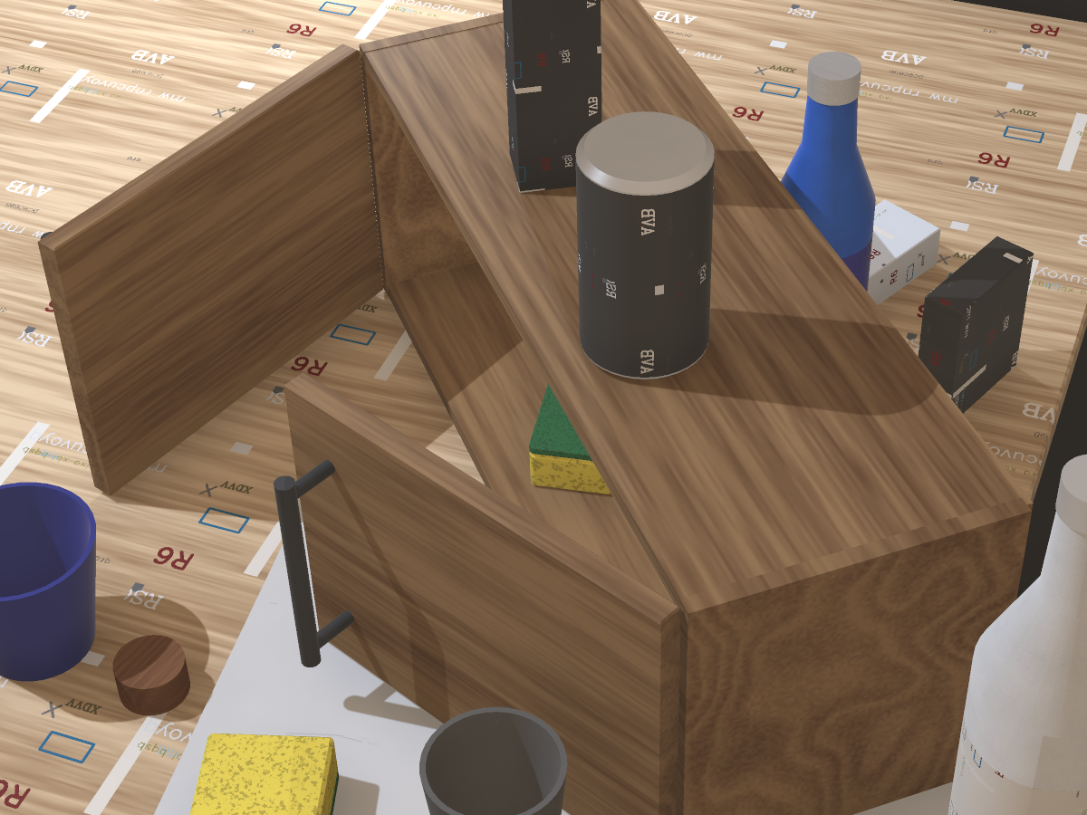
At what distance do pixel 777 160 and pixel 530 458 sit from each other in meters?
0.39

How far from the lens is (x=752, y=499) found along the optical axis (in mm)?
1009

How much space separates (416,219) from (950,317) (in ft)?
1.18

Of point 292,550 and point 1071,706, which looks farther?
point 292,550

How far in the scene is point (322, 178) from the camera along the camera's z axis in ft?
4.38

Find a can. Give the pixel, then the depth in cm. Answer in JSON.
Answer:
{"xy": [644, 244], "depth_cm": 101.3}

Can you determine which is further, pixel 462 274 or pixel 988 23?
pixel 988 23

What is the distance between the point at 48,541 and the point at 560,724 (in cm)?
33.5

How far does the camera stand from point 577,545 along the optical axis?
98.9 centimetres

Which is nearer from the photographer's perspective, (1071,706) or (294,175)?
(1071,706)

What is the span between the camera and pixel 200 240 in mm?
1265

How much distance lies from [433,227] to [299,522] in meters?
0.38

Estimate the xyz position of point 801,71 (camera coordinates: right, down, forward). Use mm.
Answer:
(196, -256, 1629)

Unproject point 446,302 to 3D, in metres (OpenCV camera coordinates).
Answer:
(-0.064, -0.069, 1.414)

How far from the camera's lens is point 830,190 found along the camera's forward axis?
1.25 metres

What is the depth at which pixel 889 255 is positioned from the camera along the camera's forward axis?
1407 mm

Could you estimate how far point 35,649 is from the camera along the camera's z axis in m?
1.17

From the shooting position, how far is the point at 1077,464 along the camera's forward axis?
861mm

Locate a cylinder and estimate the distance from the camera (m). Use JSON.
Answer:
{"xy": [151, 675], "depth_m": 1.164}
